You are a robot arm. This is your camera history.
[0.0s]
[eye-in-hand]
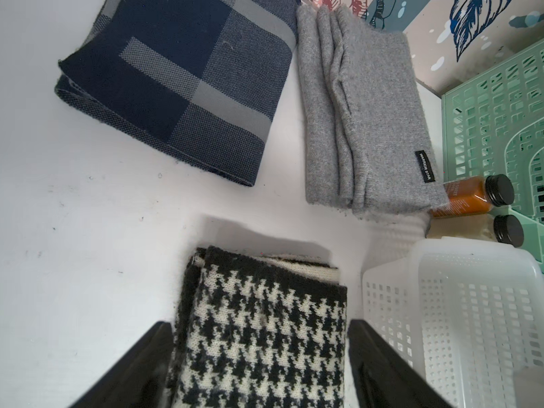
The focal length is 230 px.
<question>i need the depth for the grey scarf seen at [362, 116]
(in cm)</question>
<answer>approximately 32 cm</answer>
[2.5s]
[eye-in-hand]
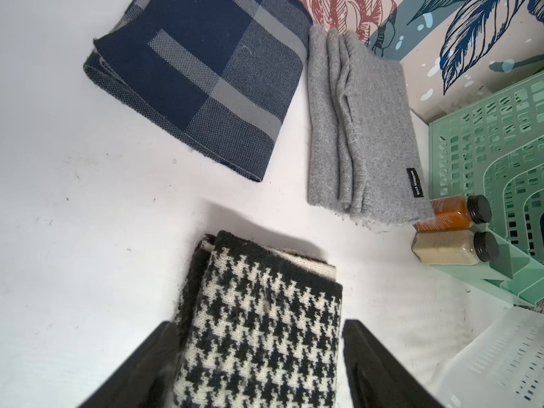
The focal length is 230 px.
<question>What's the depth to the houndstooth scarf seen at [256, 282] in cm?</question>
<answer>approximately 23 cm</answer>
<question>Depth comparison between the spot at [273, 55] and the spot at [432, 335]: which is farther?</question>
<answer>the spot at [432, 335]</answer>
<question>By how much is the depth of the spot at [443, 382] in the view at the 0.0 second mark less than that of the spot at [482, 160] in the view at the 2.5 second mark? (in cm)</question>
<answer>9 cm</answer>
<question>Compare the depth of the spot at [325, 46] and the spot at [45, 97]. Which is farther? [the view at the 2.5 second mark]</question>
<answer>the spot at [325, 46]</answer>
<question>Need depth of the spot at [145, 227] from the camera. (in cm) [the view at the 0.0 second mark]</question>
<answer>approximately 24 cm</answer>
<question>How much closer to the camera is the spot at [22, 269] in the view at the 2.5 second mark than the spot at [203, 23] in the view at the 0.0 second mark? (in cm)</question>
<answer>10 cm</answer>
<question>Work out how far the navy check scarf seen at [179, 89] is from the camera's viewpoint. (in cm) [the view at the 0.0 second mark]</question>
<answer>approximately 25 cm</answer>
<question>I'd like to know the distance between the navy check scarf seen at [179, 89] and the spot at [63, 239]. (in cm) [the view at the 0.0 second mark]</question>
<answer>approximately 18 cm</answer>
